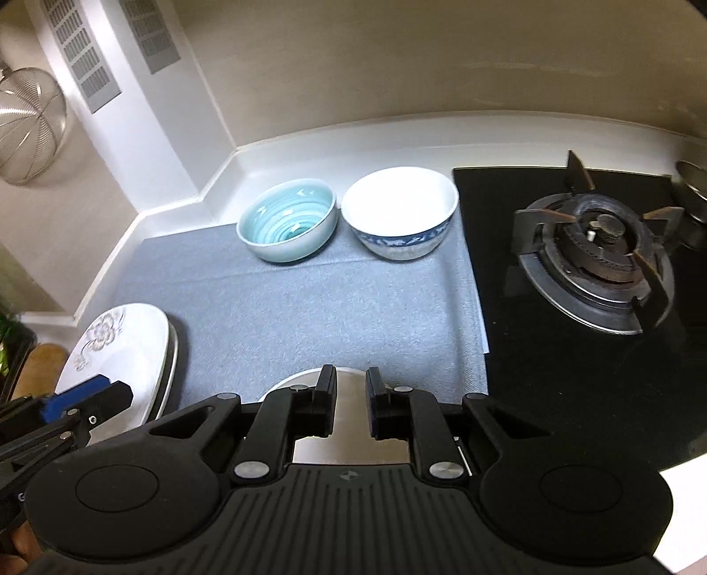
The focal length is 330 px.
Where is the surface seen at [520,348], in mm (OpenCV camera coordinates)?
(145, 47, 251)

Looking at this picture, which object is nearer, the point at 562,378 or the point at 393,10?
the point at 562,378

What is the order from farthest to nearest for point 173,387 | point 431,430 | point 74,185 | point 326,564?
point 74,185 > point 173,387 > point 431,430 > point 326,564

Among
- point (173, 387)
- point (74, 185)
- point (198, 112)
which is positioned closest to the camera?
point (173, 387)

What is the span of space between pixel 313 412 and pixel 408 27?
0.493 metres

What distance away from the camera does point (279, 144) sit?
1.717ft

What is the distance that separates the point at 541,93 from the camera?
15.12 inches

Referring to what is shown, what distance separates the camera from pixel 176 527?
0.119ft

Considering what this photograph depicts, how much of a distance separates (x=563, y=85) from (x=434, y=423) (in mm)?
558

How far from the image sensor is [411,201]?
0.355m

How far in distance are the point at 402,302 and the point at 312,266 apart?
0.117 m

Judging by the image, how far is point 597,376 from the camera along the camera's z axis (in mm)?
214

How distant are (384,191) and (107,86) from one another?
42.2 cm

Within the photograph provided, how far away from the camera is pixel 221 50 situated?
392 millimetres

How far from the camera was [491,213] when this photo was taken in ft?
1.179

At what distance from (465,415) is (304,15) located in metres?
0.516

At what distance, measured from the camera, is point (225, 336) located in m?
0.338

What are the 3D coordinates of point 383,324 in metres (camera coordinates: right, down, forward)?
(0.032, 0.029, 0.302)

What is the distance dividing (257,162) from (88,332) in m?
0.406

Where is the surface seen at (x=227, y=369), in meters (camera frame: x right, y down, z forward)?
(-0.123, 0.077, 0.312)

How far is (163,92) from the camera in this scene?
0.354 m

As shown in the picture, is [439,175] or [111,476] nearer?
[111,476]

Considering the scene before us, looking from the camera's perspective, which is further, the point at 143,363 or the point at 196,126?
the point at 196,126
